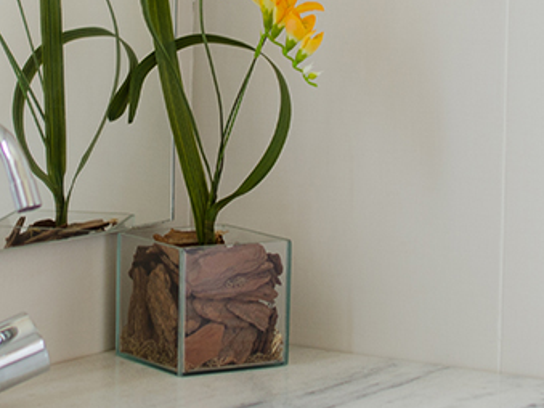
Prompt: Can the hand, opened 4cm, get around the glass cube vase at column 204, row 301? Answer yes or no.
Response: No.

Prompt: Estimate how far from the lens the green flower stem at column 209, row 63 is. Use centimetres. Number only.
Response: 118.4

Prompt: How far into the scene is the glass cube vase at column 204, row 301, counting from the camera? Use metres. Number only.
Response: 1.103

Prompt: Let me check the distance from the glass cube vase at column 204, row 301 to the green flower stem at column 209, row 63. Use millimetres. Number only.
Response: 167

